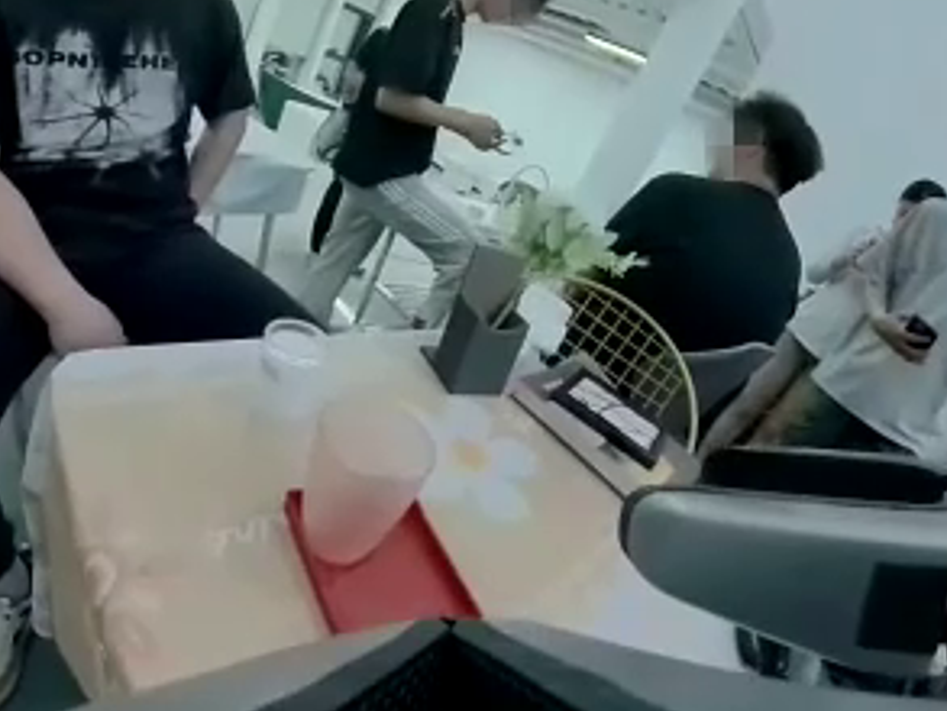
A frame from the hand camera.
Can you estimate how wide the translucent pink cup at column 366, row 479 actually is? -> Approximately 6.7 centimeters.
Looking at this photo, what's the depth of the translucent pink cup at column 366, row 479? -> Approximately 26.7 centimeters.
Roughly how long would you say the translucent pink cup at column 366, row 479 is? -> Approximately 12.0 centimeters.
